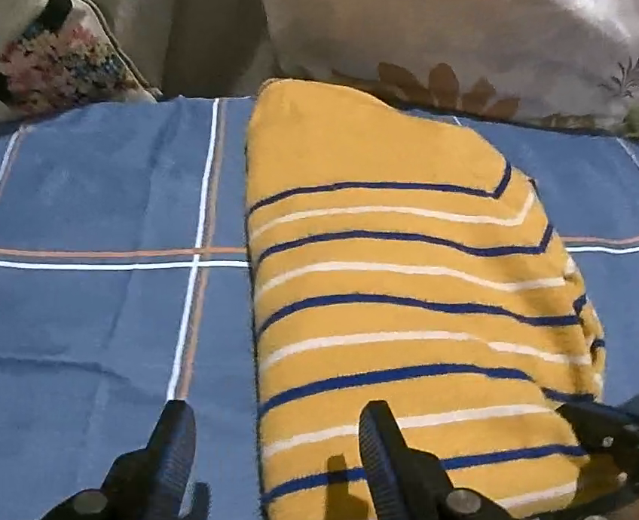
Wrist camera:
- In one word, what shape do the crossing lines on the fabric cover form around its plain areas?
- Rectangles
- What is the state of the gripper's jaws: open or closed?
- They are open
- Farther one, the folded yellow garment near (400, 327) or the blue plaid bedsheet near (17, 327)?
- The blue plaid bedsheet is more distant.
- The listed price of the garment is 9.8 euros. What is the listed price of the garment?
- 9.8 euros
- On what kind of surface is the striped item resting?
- It is resting on a blue fabric cover with white and orange lines.
